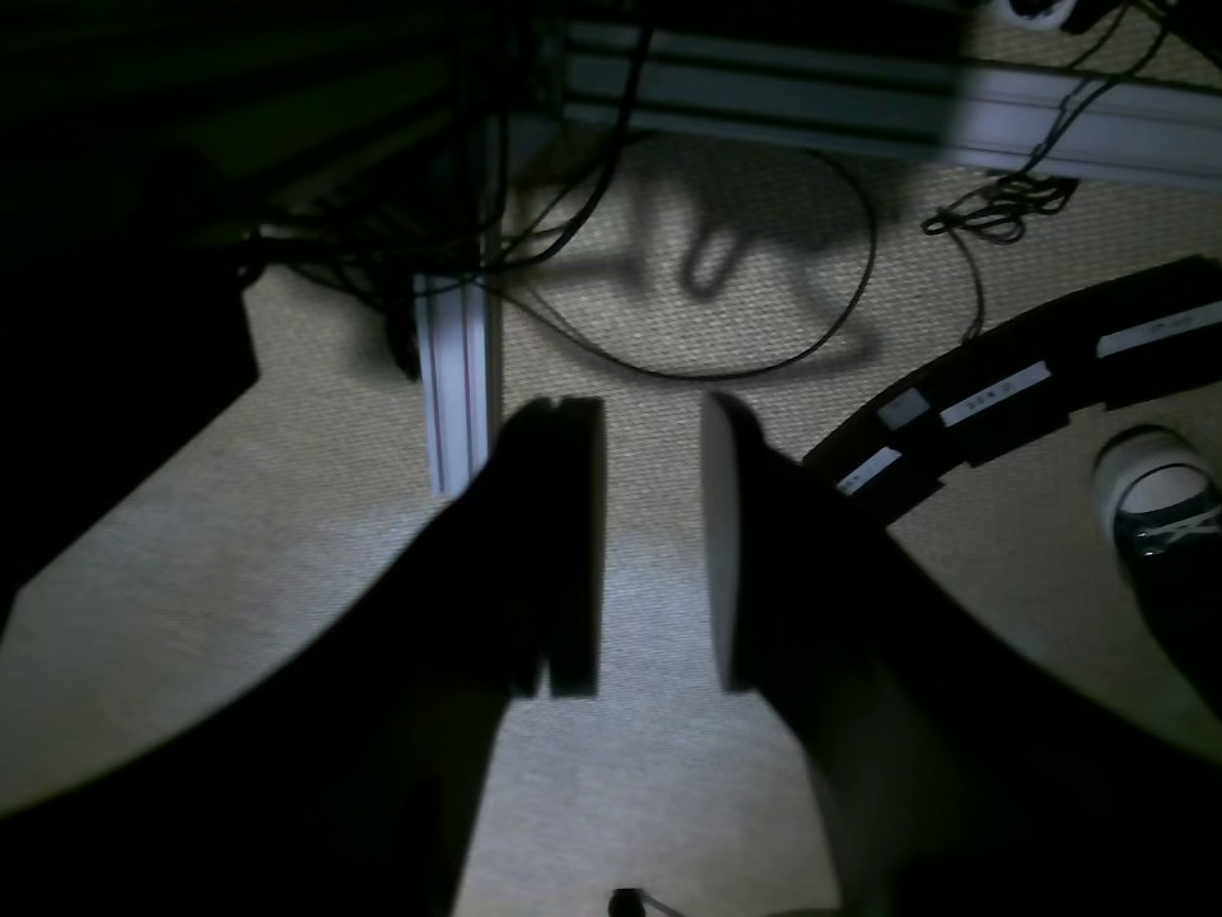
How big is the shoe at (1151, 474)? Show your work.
Actual span ≈ 12.8 cm
Edges: (1139, 428), (1172, 550)
Span in pixels = √((1172 - 1139)² + (550 - 428)²) = 126 px
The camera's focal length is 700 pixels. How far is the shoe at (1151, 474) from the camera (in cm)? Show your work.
Depth = focal length · actual span / span in pixels = 700 · 12.8 / 126 = 71.1 cm
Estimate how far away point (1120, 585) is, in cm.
85.5
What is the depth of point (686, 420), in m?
0.77
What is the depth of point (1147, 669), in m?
0.94
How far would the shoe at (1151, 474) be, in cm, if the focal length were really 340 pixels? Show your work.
Depth = focal length · actual span / span in pixels = 340 · 12.8 / 126 = 34.5 cm
